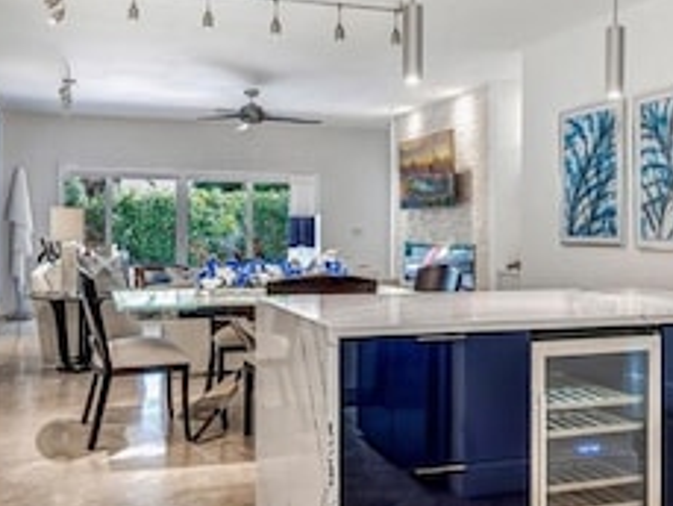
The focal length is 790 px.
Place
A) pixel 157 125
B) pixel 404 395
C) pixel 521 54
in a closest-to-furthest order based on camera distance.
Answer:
1. pixel 404 395
2. pixel 521 54
3. pixel 157 125

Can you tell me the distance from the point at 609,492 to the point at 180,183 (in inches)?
333

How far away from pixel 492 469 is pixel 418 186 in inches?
258

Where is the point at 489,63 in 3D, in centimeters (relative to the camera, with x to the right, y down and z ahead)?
(127, -157, 649)

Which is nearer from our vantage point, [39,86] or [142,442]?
[142,442]

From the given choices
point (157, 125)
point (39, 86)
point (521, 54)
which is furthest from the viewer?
point (157, 125)

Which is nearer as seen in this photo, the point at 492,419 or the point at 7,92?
the point at 492,419

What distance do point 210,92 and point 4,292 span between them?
384cm

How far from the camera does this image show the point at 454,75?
6.95 metres

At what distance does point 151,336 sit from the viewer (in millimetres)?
4958

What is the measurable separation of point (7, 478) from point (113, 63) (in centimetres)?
388

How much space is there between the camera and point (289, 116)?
9395 mm

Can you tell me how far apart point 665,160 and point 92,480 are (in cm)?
346

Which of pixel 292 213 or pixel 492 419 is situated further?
pixel 292 213

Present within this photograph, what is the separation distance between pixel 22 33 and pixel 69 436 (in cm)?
291

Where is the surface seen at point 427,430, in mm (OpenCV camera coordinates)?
(257, 497, 2236)

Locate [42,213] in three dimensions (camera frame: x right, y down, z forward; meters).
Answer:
(-3.61, -0.50, 9.73)

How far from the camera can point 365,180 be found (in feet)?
36.1

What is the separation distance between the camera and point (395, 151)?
31.3ft

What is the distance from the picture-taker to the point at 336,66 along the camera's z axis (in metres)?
6.58

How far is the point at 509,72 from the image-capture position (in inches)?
272

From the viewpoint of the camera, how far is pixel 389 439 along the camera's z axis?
221 cm

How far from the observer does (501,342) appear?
2289 mm
